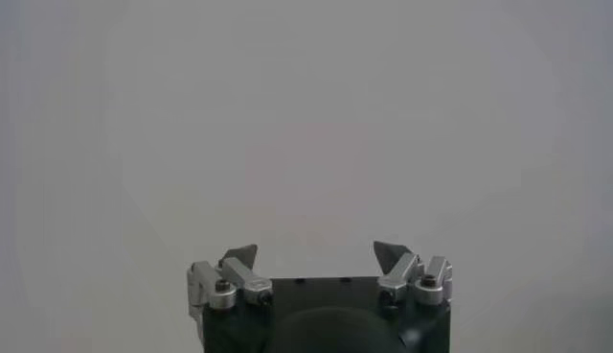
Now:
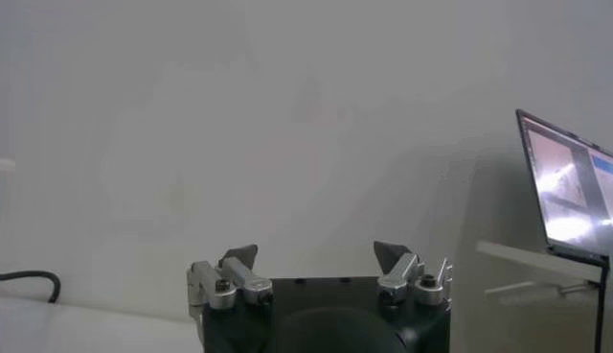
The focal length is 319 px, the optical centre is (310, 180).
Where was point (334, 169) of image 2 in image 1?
hidden
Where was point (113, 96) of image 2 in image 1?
[165, 265]
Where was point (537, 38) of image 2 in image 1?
out of view
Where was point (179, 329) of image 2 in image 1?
out of view
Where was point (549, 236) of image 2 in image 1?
out of view
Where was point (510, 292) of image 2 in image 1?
out of view
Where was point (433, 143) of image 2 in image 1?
[552, 273]
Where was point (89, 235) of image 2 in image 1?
out of view
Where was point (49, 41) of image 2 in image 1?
[106, 216]
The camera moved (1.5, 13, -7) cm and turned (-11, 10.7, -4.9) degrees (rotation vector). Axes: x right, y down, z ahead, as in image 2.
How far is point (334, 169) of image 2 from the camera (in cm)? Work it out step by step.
Same point in image 1: hidden, so can't triangulate
Depth by eye ≈ 52.6 cm
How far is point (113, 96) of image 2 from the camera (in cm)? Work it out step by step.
Same point in image 1: (165, 265)
Lens distortion: small
Corrected for the turn = (165, 265) rotated by (11, -10.7, 4.9) degrees = (86, 191)
Parallax in y = 191 − 96 = 95 px
Pixels from centre = 191 − 180 = 11 px
Depth = (focal length × move down − pixels from centre × move ahead) / parallax = (319 × 13 − 11 × (-7)) / 95 = (4147 − (-77)) / 95 = 4224 / 95 = 44.5 cm
